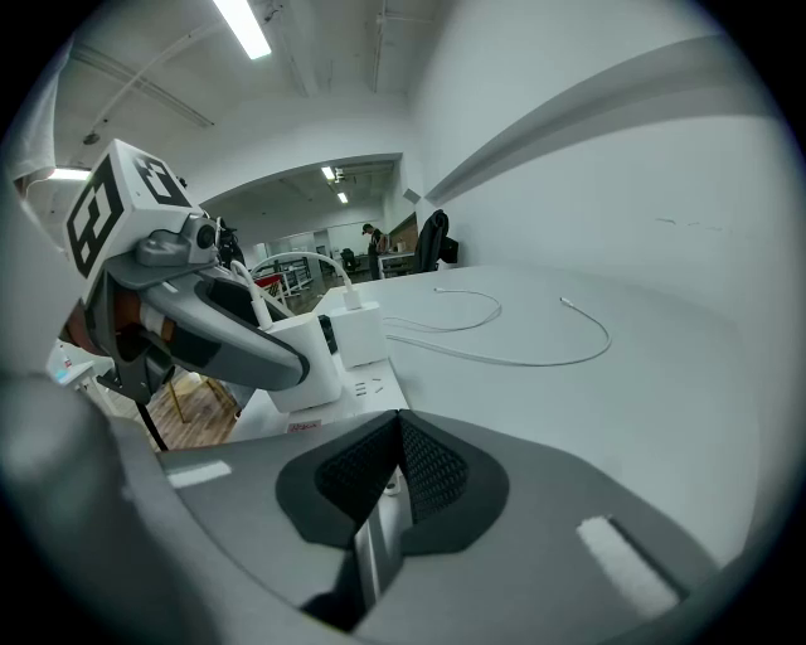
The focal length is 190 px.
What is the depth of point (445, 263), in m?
2.41
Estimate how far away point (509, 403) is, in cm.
14.8
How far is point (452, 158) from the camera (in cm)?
136.6
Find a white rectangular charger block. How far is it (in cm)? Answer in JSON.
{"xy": [357, 328], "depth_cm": 17.2}
